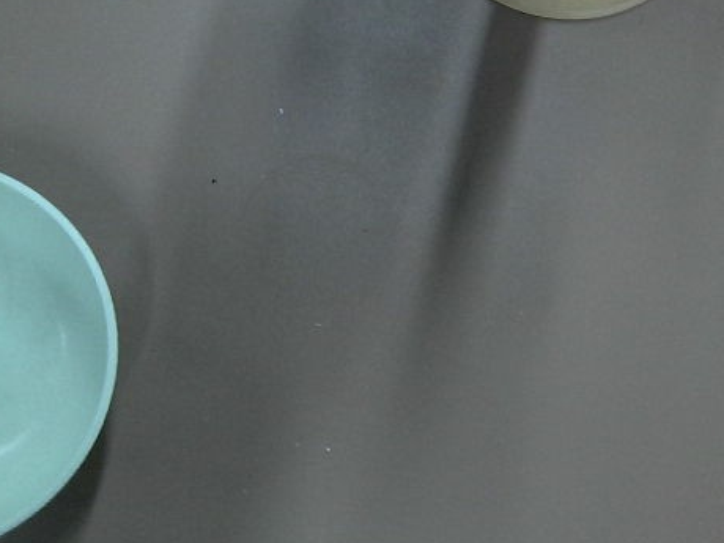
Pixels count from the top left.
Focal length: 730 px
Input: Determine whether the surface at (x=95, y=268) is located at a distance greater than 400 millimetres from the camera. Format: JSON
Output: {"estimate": false}
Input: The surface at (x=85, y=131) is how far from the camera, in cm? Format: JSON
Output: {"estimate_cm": 31.3}
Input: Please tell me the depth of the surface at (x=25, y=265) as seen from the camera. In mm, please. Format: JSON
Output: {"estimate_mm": 289}
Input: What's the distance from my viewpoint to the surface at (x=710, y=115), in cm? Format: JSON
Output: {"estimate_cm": 35.0}
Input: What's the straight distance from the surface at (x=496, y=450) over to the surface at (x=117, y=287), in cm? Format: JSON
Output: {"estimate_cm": 17.7}
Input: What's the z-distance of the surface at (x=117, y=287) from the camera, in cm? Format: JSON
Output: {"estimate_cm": 30.5}
